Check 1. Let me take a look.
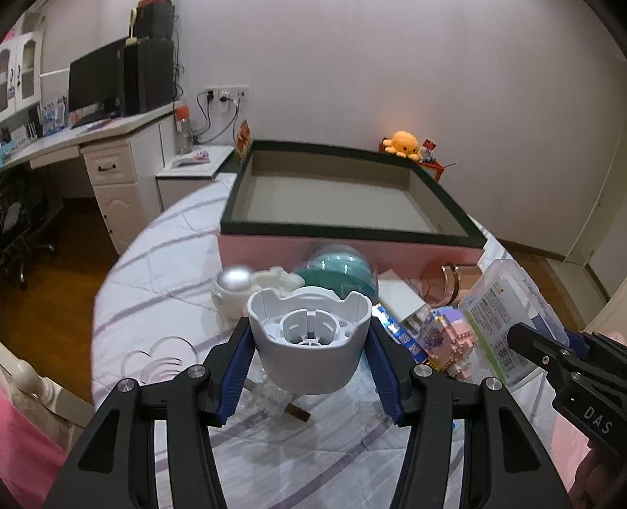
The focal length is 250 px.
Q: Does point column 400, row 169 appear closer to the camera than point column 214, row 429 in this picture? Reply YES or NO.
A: NO
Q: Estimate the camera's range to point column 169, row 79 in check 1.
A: 34.3 inches
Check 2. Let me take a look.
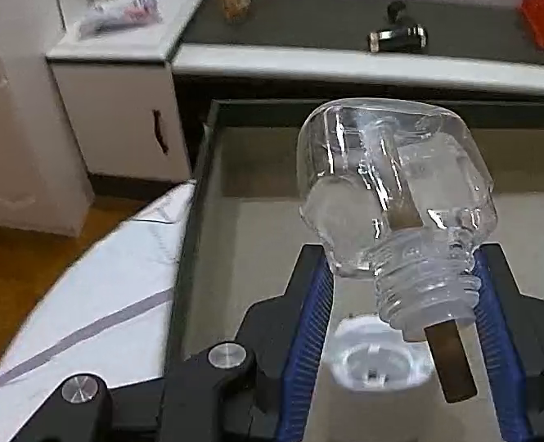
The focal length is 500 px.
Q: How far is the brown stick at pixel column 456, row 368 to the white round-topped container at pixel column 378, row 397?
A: 3.1 inches
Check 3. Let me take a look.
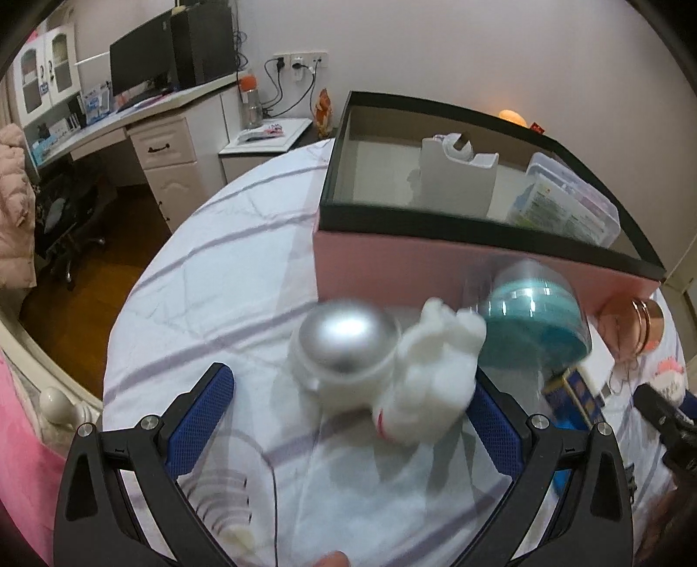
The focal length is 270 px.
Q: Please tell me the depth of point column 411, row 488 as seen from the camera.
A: 3.2 inches
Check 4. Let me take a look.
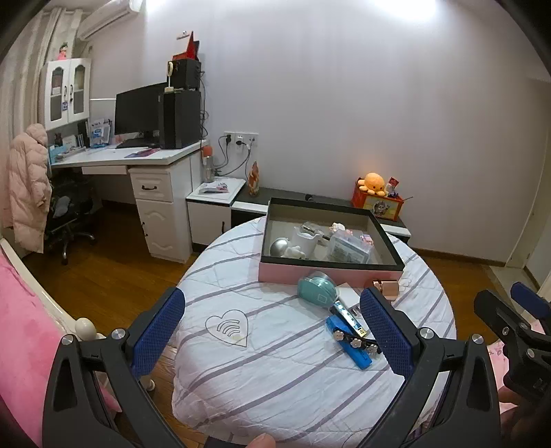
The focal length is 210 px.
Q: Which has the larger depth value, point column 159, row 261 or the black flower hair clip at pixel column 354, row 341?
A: Point column 159, row 261
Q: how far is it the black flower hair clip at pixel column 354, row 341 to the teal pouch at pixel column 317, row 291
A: 4.0 inches
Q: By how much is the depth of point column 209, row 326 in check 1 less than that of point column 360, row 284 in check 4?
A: 7.2 inches
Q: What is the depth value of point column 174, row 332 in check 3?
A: 4.7 inches
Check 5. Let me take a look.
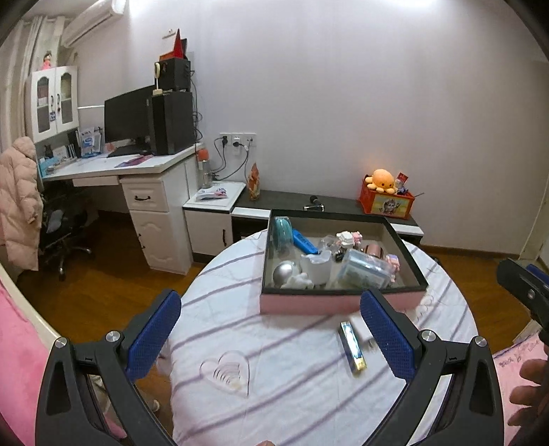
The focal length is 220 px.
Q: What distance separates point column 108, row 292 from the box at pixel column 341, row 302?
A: 57.0 inches
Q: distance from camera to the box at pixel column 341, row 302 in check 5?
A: 11.6 inches
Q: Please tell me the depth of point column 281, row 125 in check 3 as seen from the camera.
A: 39.7 inches
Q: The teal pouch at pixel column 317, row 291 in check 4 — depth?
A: 12.5 inches
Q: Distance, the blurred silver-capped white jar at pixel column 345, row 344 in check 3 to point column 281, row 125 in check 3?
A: 47.5 inches
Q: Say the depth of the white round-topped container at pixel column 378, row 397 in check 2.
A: 6.9 inches
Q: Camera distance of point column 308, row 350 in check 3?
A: 3.4 inches
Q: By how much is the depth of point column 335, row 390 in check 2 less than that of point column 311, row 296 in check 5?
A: 4.2 inches
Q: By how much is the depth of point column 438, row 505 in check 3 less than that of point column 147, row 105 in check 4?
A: 41.8 inches
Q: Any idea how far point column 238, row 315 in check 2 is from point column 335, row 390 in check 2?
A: 3.3 inches
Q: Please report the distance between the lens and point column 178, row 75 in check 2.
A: 38.7 inches
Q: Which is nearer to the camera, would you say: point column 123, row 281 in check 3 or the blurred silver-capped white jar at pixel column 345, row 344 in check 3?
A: The blurred silver-capped white jar at pixel column 345, row 344 in check 3
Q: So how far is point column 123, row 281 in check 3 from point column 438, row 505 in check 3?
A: 58.3 inches
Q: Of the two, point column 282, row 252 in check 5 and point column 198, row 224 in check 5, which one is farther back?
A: Point column 198, row 224 in check 5
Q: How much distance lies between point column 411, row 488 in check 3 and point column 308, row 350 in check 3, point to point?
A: 2.7 inches
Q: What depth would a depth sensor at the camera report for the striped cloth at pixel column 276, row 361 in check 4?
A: 9.5 inches
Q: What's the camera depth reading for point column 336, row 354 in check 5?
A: 9.9 inches
